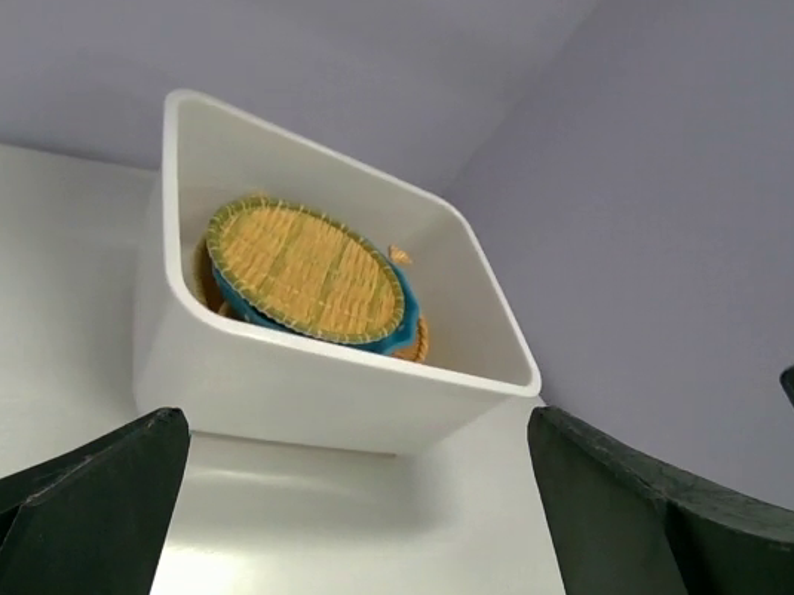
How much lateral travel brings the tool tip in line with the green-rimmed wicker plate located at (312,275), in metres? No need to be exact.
left by 0.05 metres

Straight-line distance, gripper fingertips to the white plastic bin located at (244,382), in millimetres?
around 276 millimetres

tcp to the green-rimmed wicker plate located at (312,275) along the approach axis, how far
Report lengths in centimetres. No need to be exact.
around 28 centimetres

